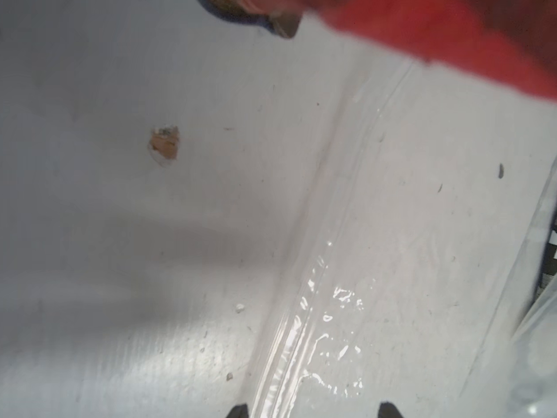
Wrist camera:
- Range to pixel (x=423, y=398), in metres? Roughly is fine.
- The depth is 0.20 metres.
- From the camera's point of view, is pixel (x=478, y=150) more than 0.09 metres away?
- Yes.
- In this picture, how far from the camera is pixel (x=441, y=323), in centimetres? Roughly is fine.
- 19 centimetres or so.
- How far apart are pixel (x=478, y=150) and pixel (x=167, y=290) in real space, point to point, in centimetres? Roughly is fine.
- 19 centimetres
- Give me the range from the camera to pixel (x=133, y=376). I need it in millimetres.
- 105 millimetres, roughly.
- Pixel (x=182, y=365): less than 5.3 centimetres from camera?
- No.
